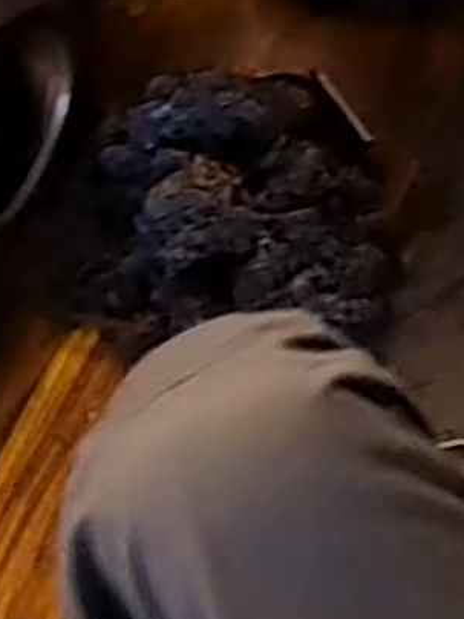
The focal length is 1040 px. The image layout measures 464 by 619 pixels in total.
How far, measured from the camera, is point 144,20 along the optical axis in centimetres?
96.9

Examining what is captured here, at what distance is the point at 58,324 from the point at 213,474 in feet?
1.815

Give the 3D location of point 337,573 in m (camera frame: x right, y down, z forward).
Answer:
(0.032, 0.080, 0.315)

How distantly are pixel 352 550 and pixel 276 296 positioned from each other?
0.523 metres

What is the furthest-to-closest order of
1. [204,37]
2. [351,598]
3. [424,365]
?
[204,37], [424,365], [351,598]

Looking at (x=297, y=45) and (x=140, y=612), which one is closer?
(x=140, y=612)

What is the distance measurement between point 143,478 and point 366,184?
0.595m

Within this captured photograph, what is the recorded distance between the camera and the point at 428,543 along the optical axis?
1.059 ft

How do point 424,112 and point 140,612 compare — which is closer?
point 140,612

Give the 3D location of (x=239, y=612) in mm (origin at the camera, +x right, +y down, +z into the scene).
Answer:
(2, 92, 314)

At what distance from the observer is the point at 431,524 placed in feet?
1.066

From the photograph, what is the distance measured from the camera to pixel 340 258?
33.07 inches

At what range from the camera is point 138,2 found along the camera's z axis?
3.247 ft

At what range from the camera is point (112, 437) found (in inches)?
13.55

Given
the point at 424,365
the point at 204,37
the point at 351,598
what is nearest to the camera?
the point at 351,598

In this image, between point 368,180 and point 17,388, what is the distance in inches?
13.50

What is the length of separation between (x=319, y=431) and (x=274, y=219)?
535 millimetres

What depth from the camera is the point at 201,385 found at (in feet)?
1.135

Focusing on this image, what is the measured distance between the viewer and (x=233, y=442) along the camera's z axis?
330mm

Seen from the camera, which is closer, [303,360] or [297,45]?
[303,360]

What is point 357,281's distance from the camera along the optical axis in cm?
84.1

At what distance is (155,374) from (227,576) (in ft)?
0.260

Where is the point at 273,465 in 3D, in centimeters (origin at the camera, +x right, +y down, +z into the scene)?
(1.3, 4.9, 32.4)
